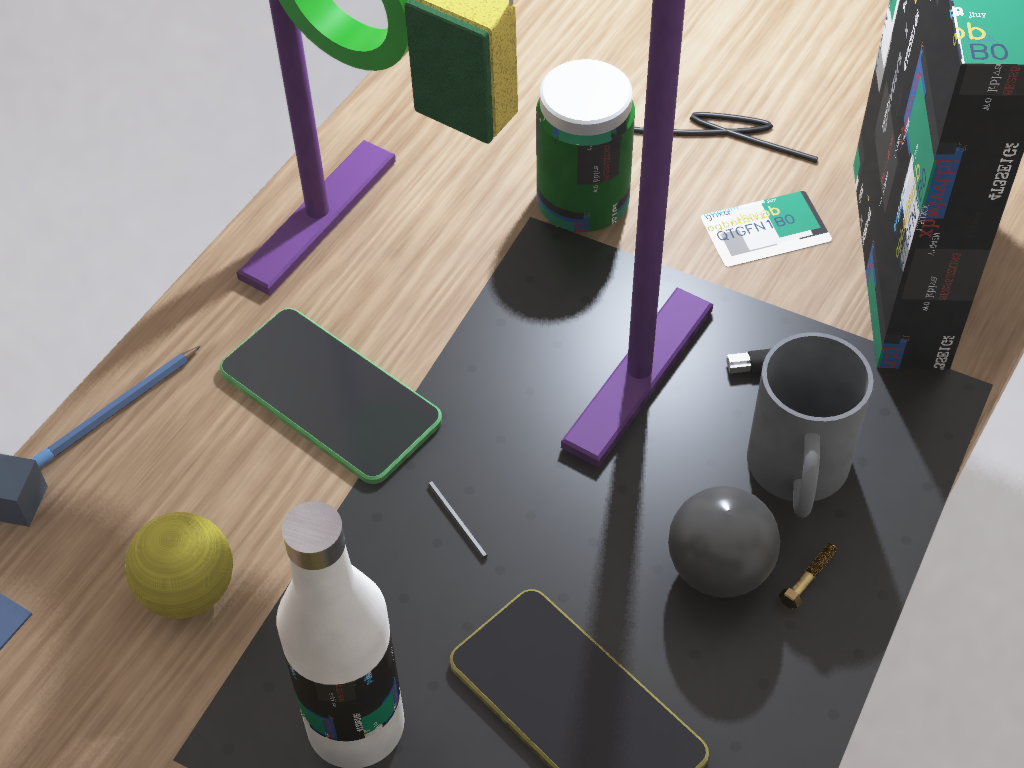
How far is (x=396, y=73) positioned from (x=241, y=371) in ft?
1.063

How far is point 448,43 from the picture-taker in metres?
0.943

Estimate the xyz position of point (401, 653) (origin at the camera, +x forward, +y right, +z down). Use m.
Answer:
(1.019, -0.069, 0.169)

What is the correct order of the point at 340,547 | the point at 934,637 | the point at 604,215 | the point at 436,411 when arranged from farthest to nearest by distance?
the point at 934,637
the point at 604,215
the point at 436,411
the point at 340,547

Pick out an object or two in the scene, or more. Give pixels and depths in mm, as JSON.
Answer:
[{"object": "mug", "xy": [801, 439], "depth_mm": 1023}, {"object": "ball", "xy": [179, 565], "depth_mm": 989}]

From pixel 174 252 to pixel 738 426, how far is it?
4.876ft

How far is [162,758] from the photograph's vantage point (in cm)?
98.0

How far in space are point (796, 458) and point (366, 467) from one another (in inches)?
11.24

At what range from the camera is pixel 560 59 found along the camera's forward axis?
4.383 ft

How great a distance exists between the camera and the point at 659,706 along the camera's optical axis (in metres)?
0.986

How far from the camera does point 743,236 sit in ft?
3.996

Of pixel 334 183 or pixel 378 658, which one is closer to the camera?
pixel 378 658

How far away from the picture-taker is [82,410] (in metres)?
1.134

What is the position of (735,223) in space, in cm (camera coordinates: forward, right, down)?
(122.6, 16.9, -12.1)

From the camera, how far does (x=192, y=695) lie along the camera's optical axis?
3.296 ft

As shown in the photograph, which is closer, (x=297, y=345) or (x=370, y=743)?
(x=370, y=743)

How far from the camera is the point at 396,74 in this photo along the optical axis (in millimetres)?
1328

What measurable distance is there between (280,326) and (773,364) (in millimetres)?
356
